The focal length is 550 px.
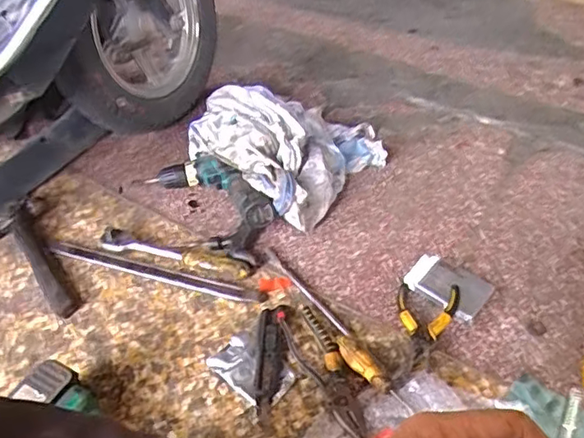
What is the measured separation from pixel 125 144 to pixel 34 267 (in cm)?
34.0

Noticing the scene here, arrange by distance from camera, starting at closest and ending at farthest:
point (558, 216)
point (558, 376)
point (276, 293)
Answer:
point (558, 376) < point (276, 293) < point (558, 216)

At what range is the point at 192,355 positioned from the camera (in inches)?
29.32

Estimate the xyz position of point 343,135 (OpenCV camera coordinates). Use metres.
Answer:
(0.099, -0.161, 1.064)

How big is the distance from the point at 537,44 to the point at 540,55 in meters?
0.051

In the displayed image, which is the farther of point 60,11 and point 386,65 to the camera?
point 386,65

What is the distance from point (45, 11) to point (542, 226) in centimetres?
79.8

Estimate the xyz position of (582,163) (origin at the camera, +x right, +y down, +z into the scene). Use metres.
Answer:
(0.525, -0.100, 0.994)

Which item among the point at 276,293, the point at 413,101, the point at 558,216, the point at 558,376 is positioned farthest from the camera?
the point at 413,101

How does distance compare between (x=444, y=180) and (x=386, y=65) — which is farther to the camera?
(x=386, y=65)

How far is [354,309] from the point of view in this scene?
78.5 cm

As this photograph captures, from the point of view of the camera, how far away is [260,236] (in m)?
0.874

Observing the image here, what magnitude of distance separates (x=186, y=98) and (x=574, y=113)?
0.779m

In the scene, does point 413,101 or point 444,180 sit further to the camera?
point 413,101

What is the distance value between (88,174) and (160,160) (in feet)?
0.451

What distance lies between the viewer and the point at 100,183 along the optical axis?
984 millimetres

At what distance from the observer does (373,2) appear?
156.0cm

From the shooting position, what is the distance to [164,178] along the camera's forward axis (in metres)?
0.977

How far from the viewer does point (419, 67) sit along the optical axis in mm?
1261

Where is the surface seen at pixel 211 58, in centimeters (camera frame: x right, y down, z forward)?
(-17.4, -34.9, 119.5)

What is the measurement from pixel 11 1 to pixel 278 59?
66.3cm

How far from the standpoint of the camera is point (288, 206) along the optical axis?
854 millimetres

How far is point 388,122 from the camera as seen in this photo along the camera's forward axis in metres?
1.129
